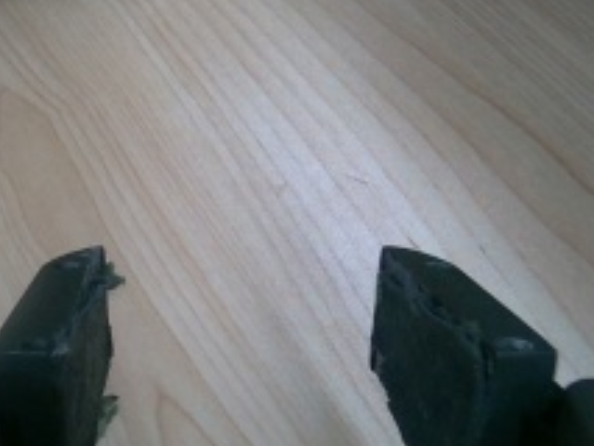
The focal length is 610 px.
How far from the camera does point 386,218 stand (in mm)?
178

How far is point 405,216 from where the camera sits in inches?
6.99

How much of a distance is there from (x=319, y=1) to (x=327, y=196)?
73 millimetres

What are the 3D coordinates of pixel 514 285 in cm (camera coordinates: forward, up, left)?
(16.7, -1.7, -5.5)

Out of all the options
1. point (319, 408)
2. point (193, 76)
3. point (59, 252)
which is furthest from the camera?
point (193, 76)

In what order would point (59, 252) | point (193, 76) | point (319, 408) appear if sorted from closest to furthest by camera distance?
point (319, 408) < point (59, 252) < point (193, 76)

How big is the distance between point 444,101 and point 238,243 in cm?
7.5

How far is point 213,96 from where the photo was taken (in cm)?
20.0

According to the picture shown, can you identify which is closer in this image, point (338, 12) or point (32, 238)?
point (32, 238)

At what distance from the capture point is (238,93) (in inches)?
7.85

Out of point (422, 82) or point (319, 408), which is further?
point (422, 82)

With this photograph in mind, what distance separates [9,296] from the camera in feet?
0.573

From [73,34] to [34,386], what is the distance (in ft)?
0.622

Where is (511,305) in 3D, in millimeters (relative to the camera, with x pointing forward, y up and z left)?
(165, -21, -54)

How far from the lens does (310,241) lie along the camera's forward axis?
176 millimetres

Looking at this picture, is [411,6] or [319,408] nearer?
[319,408]

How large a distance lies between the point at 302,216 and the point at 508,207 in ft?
0.182

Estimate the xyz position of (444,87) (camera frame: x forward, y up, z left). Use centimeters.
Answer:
(19.5, 4.0, -4.3)

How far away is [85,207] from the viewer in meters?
0.186

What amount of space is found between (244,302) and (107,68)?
0.329 feet

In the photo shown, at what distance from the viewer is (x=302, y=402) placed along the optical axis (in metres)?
0.157

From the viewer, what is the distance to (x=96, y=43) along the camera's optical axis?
0.700 ft

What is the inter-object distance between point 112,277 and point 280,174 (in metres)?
0.059
